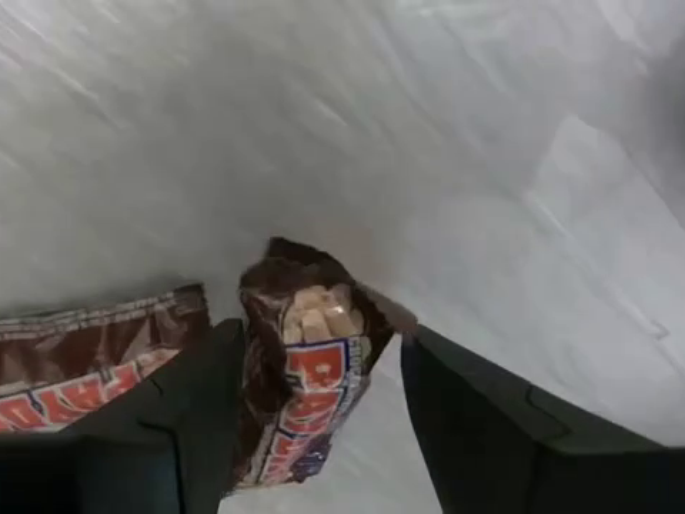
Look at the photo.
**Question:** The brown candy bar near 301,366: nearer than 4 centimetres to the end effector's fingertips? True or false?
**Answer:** True

